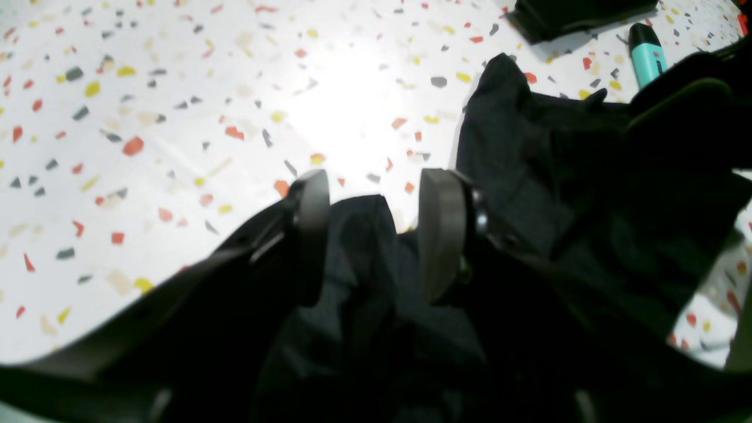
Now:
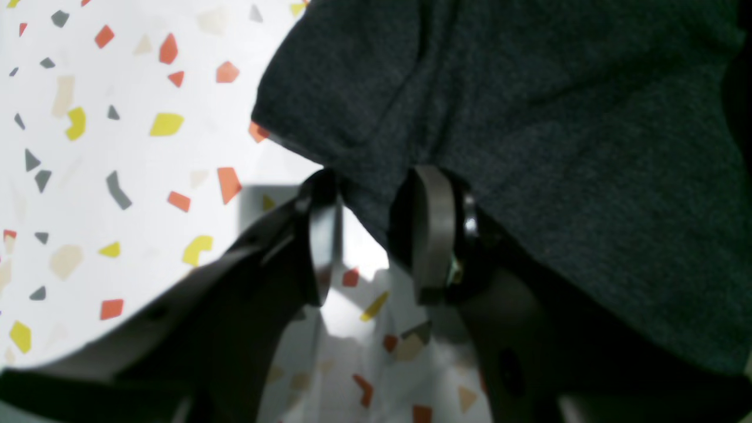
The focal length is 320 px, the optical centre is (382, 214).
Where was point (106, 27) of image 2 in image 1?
out of view
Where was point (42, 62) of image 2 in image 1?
out of view
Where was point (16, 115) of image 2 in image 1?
out of view
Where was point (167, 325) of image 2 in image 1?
on the gripper
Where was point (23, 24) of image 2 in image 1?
out of view
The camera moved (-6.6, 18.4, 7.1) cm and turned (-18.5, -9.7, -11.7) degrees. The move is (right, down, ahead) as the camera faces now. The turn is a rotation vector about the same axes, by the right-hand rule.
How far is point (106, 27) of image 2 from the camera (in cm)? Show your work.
In image 1: out of view, so can't triangulate
Depth ~ 11.3 cm
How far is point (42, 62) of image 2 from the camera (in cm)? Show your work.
In image 1: out of view, so can't triangulate
Depth ~ 11.2 cm
